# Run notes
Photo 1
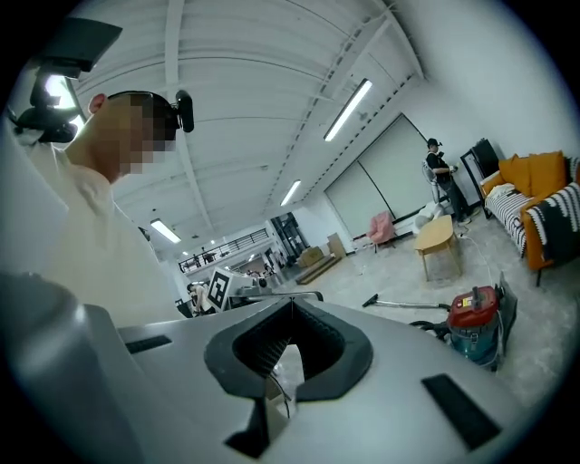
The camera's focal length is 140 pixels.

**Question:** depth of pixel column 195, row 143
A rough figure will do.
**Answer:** 139 cm

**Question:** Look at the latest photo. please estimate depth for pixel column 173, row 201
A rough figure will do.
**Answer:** 201 cm

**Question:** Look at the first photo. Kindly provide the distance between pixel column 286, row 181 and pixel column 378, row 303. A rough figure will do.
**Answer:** 328 cm

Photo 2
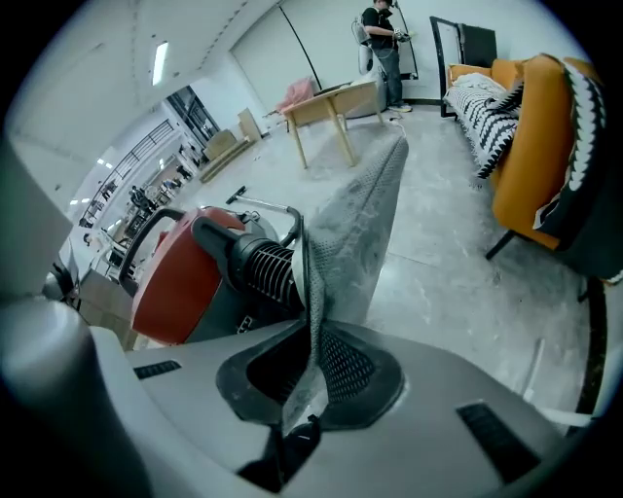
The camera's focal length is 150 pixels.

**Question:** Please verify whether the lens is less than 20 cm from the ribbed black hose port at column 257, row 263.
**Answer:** Yes

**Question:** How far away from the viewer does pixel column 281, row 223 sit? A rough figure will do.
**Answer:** 81 cm

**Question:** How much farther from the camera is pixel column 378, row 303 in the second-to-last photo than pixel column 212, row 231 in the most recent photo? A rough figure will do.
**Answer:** 133 cm

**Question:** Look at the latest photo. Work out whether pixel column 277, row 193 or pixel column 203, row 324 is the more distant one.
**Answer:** Pixel column 277, row 193

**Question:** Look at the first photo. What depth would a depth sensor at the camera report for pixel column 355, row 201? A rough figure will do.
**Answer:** 417 cm

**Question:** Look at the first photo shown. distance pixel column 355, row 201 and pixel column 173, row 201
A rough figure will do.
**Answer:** 479 cm

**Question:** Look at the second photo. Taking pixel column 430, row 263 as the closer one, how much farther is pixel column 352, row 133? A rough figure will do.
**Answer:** 84 cm

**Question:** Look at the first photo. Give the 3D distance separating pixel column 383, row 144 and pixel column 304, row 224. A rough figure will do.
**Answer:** 454 cm

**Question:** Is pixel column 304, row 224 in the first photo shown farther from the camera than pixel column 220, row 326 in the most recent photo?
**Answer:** Yes

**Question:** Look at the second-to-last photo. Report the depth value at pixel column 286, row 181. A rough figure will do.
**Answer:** 351 cm

